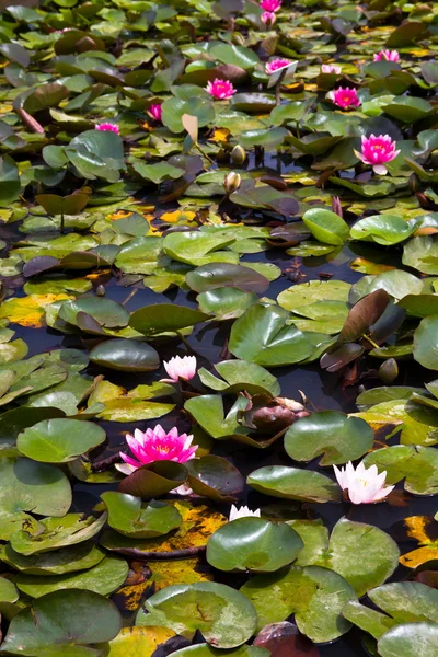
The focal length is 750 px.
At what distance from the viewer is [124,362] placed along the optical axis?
2445 mm

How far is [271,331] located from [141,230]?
3.77 ft

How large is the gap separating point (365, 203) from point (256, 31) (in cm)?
389

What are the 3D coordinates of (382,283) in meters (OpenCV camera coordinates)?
(0.59, -0.16, 2.70)

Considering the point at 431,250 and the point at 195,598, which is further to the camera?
the point at 431,250

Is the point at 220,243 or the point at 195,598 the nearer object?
the point at 195,598

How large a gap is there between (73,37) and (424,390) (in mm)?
4826

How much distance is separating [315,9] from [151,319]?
21.2ft

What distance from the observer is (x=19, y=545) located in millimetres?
1766

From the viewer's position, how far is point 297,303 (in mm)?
2791

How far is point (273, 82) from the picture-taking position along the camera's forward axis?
16.0 ft

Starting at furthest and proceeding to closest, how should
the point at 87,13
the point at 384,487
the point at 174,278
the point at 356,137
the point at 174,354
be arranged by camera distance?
1. the point at 87,13
2. the point at 356,137
3. the point at 174,278
4. the point at 174,354
5. the point at 384,487

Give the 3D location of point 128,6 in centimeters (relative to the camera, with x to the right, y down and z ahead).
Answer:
(-89, -319, 740)

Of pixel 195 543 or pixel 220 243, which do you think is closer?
pixel 195 543

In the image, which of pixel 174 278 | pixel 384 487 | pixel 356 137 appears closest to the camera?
pixel 384 487

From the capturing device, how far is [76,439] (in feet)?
6.71

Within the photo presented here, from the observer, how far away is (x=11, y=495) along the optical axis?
1934 millimetres

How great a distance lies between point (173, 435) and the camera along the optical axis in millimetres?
2010

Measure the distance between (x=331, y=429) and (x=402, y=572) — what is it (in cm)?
48

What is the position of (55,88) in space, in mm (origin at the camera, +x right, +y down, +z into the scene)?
(-1042, -1530, 4758)

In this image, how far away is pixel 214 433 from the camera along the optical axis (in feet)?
6.97

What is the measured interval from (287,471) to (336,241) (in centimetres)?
152

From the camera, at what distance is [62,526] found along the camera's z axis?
1.87m
